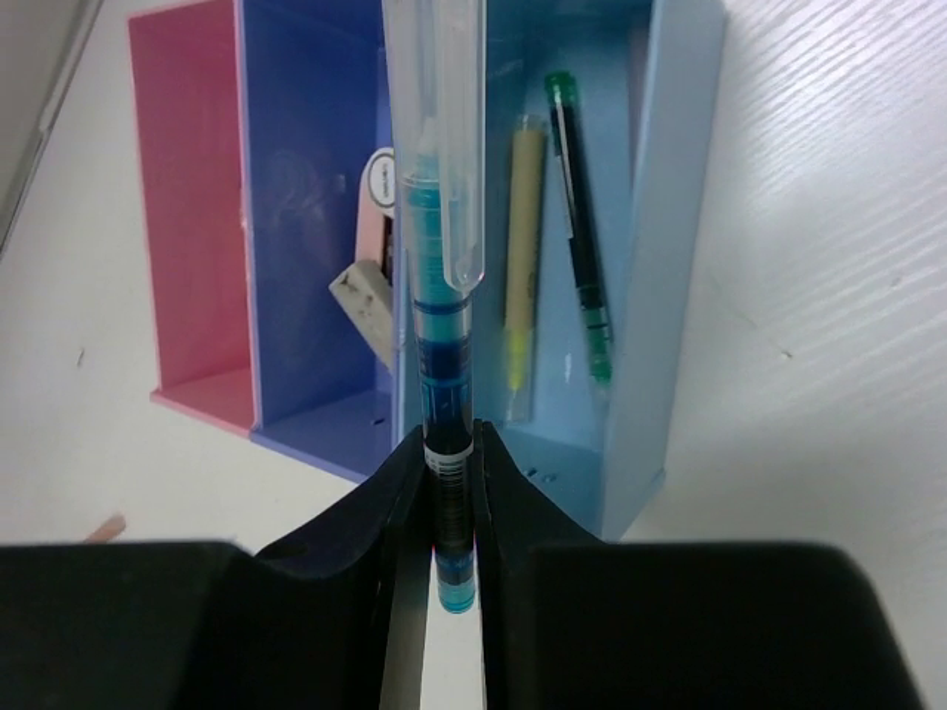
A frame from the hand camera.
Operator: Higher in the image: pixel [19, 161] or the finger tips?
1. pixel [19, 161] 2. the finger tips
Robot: 1.
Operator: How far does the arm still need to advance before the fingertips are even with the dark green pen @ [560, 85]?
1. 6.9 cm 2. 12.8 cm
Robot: 2.
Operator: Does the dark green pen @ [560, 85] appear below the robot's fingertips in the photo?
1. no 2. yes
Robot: 1.
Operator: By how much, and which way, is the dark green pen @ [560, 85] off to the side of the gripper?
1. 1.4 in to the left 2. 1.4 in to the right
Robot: 2.
